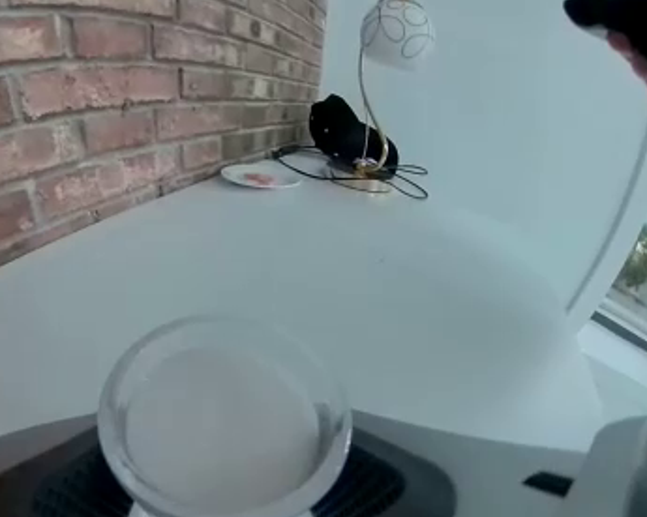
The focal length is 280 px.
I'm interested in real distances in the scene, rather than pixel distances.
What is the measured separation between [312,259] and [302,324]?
4.11 inches

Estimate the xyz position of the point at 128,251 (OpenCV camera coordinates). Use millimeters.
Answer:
(-200, -9, 247)

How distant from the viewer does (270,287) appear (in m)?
0.26

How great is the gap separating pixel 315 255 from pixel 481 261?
26.2 cm

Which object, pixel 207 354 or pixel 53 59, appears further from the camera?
pixel 53 59

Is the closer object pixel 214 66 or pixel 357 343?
pixel 357 343

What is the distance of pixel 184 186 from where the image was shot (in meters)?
0.43

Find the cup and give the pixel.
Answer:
(224, 426)

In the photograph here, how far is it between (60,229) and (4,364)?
0.637 ft

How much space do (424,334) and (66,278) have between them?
33.3 centimetres

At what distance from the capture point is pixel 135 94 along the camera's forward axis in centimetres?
28.1

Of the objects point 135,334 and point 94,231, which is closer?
point 135,334

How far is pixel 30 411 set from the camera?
0.298 feet

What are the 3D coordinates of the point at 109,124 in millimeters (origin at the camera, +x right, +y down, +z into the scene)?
(-244, -173, 259)

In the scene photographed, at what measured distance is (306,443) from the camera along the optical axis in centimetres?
8.4

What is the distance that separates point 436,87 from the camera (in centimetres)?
82.3

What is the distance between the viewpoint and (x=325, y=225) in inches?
15.92

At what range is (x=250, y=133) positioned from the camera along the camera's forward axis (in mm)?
591
